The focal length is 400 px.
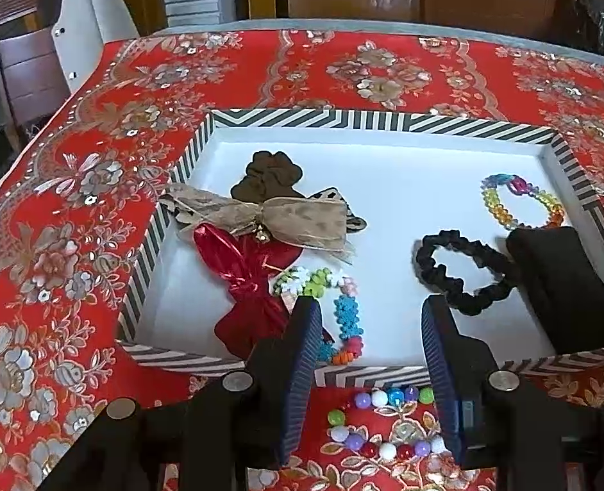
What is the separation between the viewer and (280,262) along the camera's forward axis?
0.848ft

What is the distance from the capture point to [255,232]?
0.867 feet

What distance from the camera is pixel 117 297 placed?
10.37 inches

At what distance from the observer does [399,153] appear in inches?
13.26

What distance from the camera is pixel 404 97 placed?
40.9cm

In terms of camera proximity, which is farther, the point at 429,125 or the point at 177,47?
the point at 177,47

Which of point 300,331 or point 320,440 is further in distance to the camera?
point 320,440

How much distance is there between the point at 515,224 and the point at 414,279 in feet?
0.327

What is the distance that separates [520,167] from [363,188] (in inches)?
6.06

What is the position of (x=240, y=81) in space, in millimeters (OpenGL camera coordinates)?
(-81, 197, -450)

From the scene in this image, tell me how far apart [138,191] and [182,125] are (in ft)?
0.331

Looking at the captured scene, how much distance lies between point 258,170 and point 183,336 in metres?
0.138

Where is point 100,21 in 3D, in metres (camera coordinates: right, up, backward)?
(-0.506, 0.502, -0.740)

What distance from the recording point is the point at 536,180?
30.8 cm

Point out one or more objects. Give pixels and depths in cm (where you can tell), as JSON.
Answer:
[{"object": "beige bow", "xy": [276, 217], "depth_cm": 25.8}, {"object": "tray", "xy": [372, 374], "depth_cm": 19.0}, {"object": "loose multicoloured bead bracelet", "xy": [382, 422]}, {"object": "flower bracelet", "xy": [342, 307]}, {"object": "red floral tablecloth", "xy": [20, 256]}, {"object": "red bow", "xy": [244, 288], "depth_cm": 23.4}]

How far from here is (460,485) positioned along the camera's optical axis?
0.171 metres

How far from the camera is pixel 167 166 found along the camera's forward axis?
351 millimetres

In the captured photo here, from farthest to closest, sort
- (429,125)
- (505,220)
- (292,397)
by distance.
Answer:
1. (429,125)
2. (505,220)
3. (292,397)
